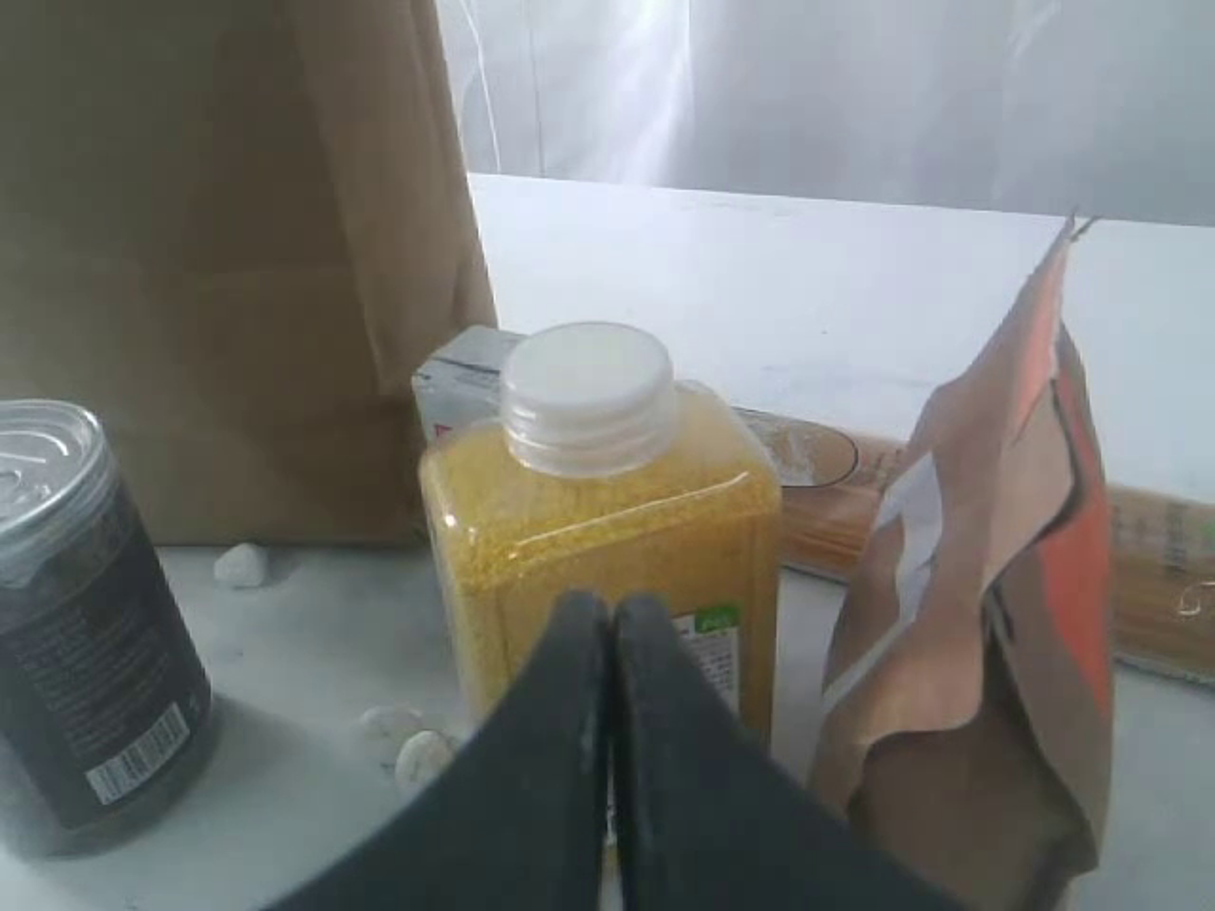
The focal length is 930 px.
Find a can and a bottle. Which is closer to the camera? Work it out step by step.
Can: pixel (84, 627), depth ~ 26.2 cm
Bottle: pixel (598, 492), depth ~ 21.1 cm
Comparison: 21.1 < 26.2
Closer: bottle
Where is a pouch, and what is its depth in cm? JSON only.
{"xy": [988, 627], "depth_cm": 17.9}
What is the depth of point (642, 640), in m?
0.10
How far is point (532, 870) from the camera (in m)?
0.06
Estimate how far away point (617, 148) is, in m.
0.84
